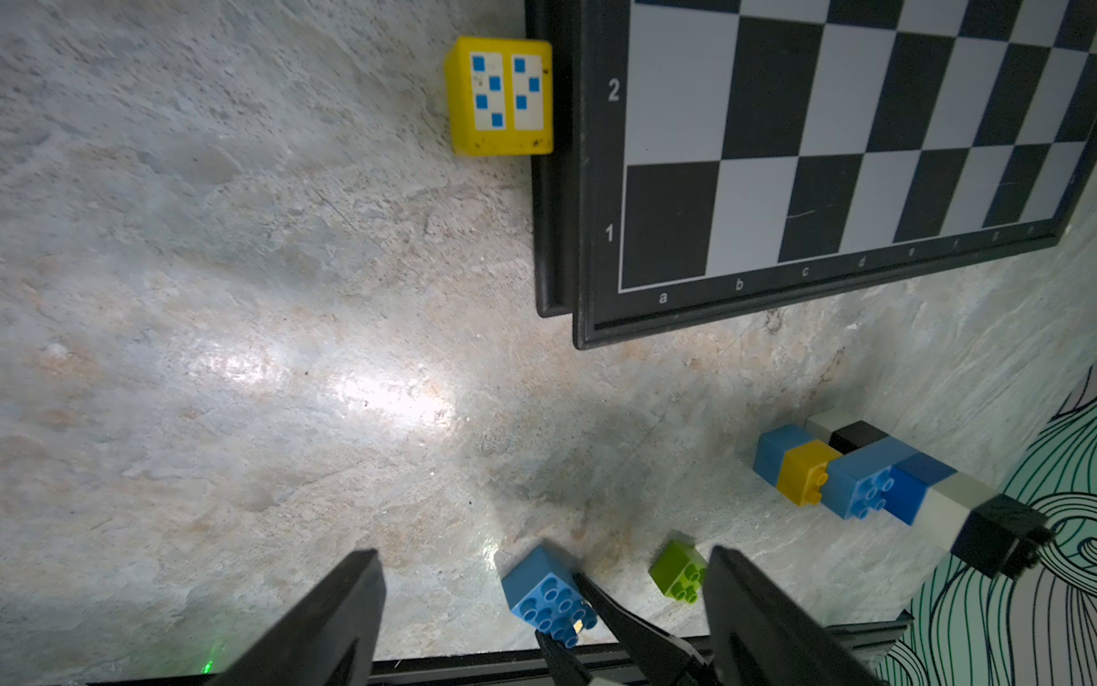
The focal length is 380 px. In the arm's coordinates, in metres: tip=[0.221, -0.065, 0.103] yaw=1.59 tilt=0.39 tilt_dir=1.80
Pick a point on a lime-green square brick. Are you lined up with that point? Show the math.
Lime-green square brick: at (680, 567)
Spot straight below the gripper: (464, 387)
Offset right in the picture ≈ 0.139 m
Offset up in the picture ≈ -0.157 m
Picture right, in the arm's axes = (cos(yaw), sin(yaw)) = (cos(1.59), sin(1.59)) = (-0.019, 1.000)
Picture up, in the arm's axes = (-sin(yaw), cos(yaw)) = (-1.000, -0.019)
Move = offset right · picture right + offset up · picture up = 0.139 · (-0.019, 1.000) + (-0.157) · (-1.000, -0.019) = (0.154, 0.142) m
Goal = tip + move = (0.221, -0.065) + (0.154, 0.142) = (0.375, 0.077) m
Length of the move = √(0.154² + 0.142²) = 0.209 m
Lined up (within 0.02 m)? 0.209 ≥ 0.02, so no
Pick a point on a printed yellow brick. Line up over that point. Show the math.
Printed yellow brick: at (801, 479)
Spot straight below the gripper: (464, 387)
Offset right in the picture ≈ 0.213 m
Offset up in the picture ≈ -0.092 m
Picture right, in the arm's axes = (cos(yaw), sin(yaw)) = (cos(1.59), sin(1.59)) = (-0.019, 1.000)
Picture up, in the arm's axes = (-sin(yaw), cos(yaw)) = (-1.000, -0.019)
Move = offset right · picture right + offset up · picture up = 0.213 · (-0.019, 1.000) + (-0.092) · (-1.000, -0.019) = (0.088, 0.215) m
Goal = tip + move = (0.221, -0.065) + (0.088, 0.215) = (0.309, 0.150) m
Length of the move = √(0.088² + 0.215²) = 0.232 m
Lined up already (within 0.02 m)? 0.232 ≥ 0.02, so no
